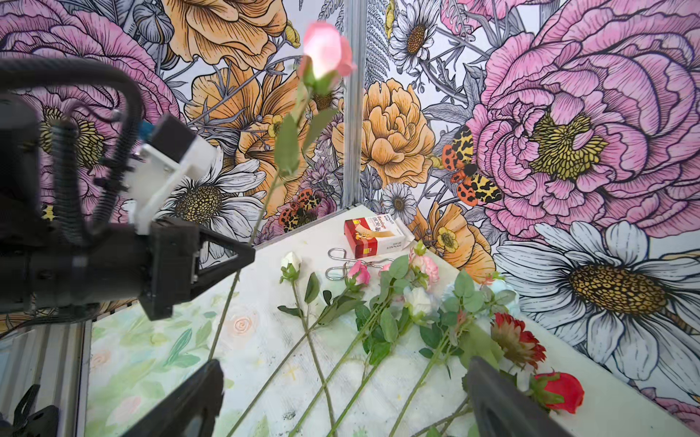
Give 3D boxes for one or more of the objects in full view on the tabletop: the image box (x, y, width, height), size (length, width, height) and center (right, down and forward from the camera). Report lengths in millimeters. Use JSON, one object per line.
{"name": "dark red flower", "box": [491, 313, 55, 56], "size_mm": [79, 31, 82], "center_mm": [271, 199, 408]}
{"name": "white rose", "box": [404, 287, 29, 31], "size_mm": [41, 35, 63], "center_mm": [128, 163, 467]}

